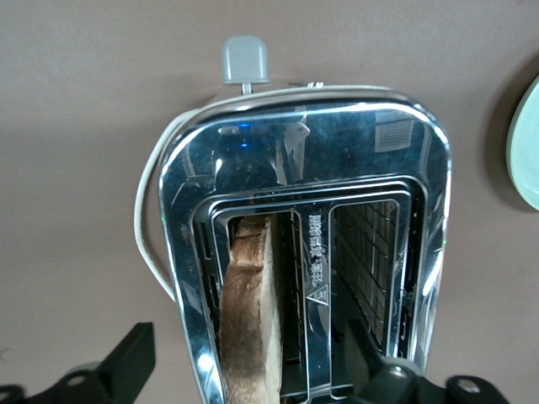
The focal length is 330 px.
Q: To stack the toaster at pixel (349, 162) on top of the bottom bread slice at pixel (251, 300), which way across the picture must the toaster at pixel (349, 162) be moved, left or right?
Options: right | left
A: left
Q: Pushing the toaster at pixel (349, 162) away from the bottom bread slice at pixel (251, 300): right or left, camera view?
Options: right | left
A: right
